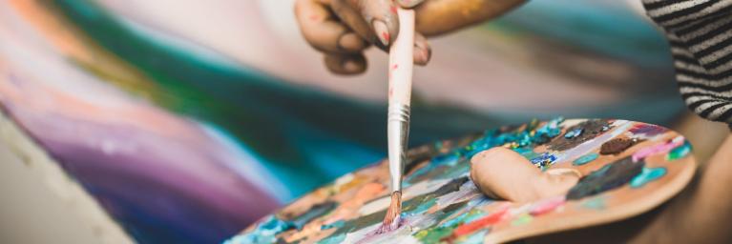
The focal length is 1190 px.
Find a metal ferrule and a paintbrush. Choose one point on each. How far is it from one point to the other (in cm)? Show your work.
Metal ferrule: pixel (397, 141), depth: about 54.3 cm
Paintbrush: pixel (399, 111), depth: about 54.6 cm
Difference across the image: about 1.4 cm
Depth difference = 54.6 - 54.3 = 0.3 cm
Straight-line distance = sqrt(difference across the image^2 + depth difference^2) = sqrt(1.4^2 + 0.3^2) = 1.4 cm
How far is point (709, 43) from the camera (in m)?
0.55
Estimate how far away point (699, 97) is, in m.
0.58
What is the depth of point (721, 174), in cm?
46.0
